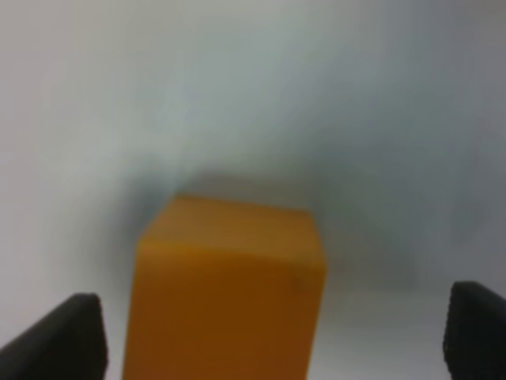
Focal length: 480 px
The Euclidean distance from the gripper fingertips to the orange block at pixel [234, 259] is 3.4 cm.
